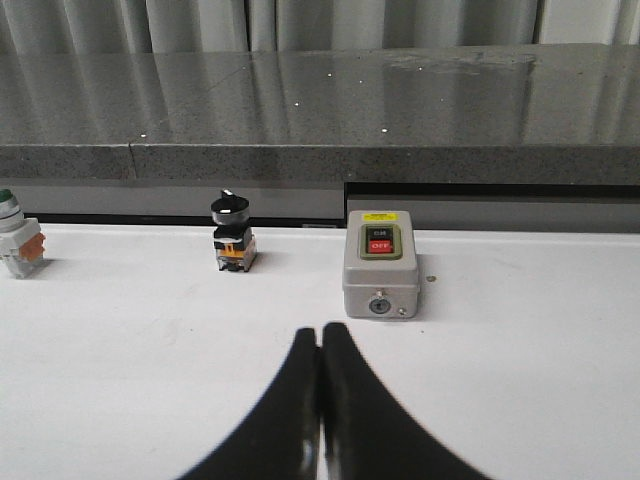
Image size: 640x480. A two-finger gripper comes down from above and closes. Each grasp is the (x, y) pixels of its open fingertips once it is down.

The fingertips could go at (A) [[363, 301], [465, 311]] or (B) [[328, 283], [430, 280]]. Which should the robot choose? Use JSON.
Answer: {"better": "B", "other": "finger_hits_object"}

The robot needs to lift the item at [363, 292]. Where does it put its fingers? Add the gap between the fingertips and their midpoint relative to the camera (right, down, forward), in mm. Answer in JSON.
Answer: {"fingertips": [[333, 264], [425, 267]], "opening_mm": 79, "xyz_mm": [54, 32, 425]}

